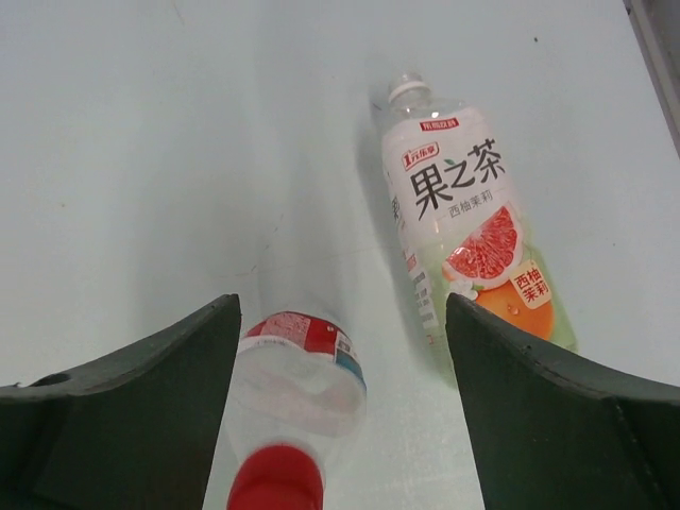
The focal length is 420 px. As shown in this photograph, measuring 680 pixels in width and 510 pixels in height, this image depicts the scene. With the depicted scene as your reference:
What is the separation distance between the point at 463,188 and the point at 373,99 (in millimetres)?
149

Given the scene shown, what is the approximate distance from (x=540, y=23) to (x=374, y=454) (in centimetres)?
39.8

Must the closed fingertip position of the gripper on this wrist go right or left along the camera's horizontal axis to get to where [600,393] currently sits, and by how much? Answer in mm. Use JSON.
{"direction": "right", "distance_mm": 42}

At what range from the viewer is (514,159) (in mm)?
346

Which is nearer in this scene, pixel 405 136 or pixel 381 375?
pixel 405 136

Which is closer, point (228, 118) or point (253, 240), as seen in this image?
point (253, 240)

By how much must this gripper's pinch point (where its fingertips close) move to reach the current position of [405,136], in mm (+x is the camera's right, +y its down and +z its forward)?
(39, -93, 112)

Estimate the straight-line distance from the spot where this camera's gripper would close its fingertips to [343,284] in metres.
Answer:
0.17

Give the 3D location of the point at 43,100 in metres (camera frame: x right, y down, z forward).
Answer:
(-0.256, -0.134, 0.349)

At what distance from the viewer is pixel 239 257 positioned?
1.048 feet

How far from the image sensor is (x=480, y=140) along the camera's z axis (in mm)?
261

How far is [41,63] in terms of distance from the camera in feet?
1.17

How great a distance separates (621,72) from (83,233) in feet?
1.57

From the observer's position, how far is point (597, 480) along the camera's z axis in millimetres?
64

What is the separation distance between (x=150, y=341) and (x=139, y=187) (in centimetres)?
27.0

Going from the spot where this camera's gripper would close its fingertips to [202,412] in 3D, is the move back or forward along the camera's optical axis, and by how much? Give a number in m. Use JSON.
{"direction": "back", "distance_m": 0.037}

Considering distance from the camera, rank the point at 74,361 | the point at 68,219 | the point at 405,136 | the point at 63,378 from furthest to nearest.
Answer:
the point at 68,219 → the point at 74,361 → the point at 405,136 → the point at 63,378

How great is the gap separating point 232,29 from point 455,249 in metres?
0.29

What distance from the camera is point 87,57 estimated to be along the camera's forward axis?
36.1 cm

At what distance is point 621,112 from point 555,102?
5.8 centimetres

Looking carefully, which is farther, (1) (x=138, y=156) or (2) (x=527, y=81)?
(2) (x=527, y=81)

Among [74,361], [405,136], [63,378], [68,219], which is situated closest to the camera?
[63,378]

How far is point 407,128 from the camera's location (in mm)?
263

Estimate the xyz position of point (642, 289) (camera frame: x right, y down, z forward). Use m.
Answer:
(0.233, 0.025, 0.321)

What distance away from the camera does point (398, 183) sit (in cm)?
26.4

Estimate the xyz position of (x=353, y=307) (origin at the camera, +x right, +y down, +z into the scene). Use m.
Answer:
(0.006, 0.037, 0.312)

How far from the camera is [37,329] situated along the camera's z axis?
30.2 centimetres
